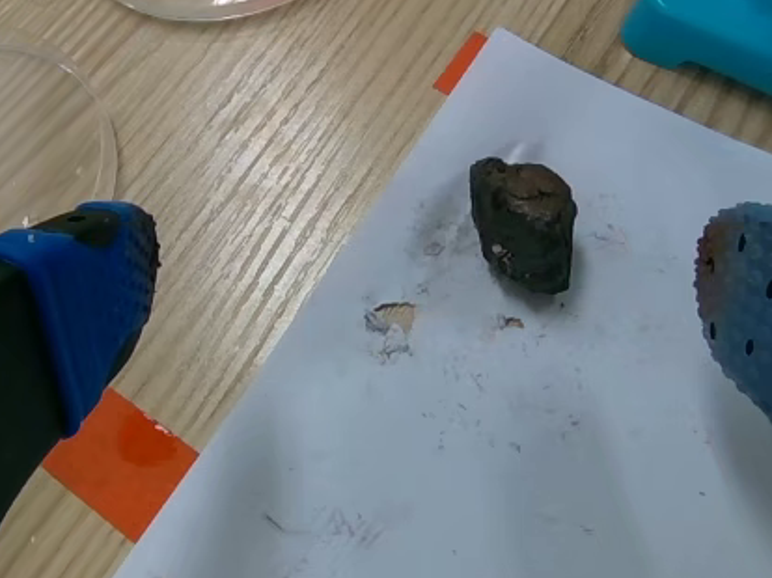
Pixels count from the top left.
(1) I'm about to grab the dark rock @ column 526, row 224. How wide is it, in centimeters? Leave out the unit.
Solution: 2
(2) Give me the depth of the dark rock @ column 526, row 224. Give it in centimeters. Leave out the unit.
Solution: 13
(3) What's the spatial distance between the white sheet @ column 597, row 521 and the dark rock @ column 526, row 224, in centimeters? Leave out the unit.
Solution: 5
(4) Please report the distance between the lens and the white sheet @ column 597, row 521. Give it in centimeters. Leave out the unit.
Solution: 13
